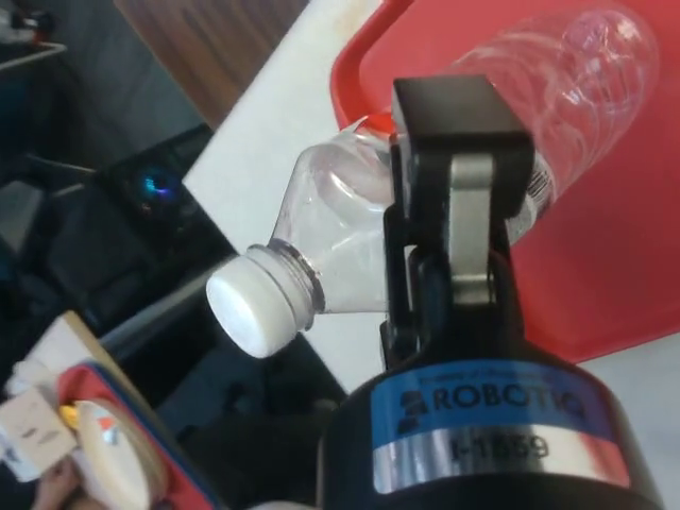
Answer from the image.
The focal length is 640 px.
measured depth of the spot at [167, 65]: 600 millimetres
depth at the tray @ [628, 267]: 392 millimetres
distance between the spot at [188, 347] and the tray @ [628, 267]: 1720 millimetres
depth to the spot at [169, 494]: 1159 millimetres
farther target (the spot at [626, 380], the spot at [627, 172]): the spot at [626, 380]
